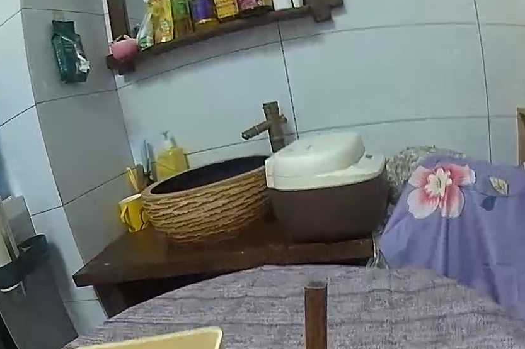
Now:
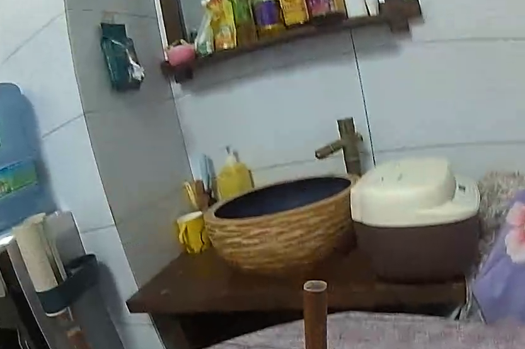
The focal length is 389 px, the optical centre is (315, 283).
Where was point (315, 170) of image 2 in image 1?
[243, 150]
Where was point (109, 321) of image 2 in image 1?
[58, 297]
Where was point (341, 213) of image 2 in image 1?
[261, 184]
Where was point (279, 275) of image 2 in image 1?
[208, 242]
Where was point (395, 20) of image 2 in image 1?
[318, 11]
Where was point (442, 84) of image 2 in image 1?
[362, 68]
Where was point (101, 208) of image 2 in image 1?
[51, 192]
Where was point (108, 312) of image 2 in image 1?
[57, 288]
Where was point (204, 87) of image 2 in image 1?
[145, 77]
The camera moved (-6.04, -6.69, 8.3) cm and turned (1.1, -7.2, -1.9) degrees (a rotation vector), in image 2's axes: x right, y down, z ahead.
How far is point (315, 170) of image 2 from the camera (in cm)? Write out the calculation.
In image 1: (243, 150)
Lens distortion: too large to triangulate
Estimated depth ≈ 110.7 cm
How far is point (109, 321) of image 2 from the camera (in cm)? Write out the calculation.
In image 1: (58, 297)
Lens distortion: too large to triangulate
Estimated depth ≈ 103.1 cm
